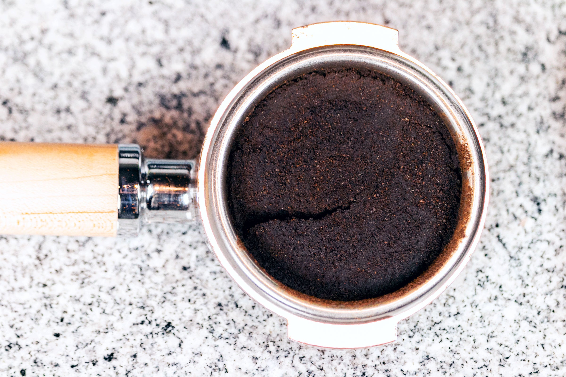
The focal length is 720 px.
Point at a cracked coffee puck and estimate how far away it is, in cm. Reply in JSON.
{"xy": [344, 183], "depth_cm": 17.2}
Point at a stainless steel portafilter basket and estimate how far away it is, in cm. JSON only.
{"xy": [295, 302], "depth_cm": 17.3}
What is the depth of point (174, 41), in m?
0.210
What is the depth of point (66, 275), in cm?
20.6
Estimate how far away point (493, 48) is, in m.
0.213
